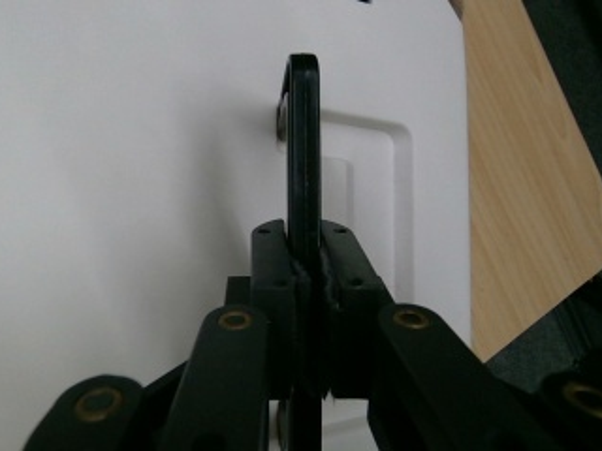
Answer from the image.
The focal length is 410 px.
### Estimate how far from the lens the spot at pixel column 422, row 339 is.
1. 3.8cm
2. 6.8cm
2.

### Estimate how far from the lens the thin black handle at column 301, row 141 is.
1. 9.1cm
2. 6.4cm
1.

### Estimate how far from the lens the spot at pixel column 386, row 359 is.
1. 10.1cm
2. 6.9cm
2.

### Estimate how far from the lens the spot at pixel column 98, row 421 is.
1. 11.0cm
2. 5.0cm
2.

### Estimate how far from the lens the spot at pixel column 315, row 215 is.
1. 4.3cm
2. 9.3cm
2.

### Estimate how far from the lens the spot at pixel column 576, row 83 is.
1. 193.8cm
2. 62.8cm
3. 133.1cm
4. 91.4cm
3.

